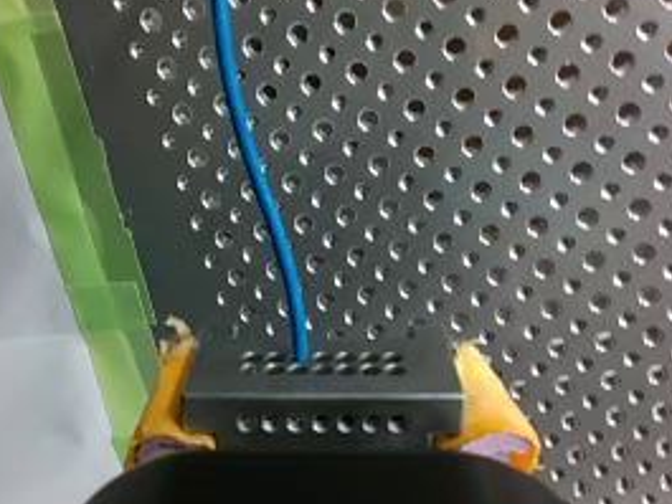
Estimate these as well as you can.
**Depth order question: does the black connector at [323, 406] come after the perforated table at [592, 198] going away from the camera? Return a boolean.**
false

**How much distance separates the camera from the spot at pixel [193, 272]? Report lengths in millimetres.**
around 368 mm

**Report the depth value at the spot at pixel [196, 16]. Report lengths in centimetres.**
around 32 cm

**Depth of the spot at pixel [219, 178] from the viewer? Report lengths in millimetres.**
around 347 mm

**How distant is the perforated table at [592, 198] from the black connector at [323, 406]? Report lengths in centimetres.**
around 25 cm

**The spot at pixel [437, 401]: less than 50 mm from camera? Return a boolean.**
false

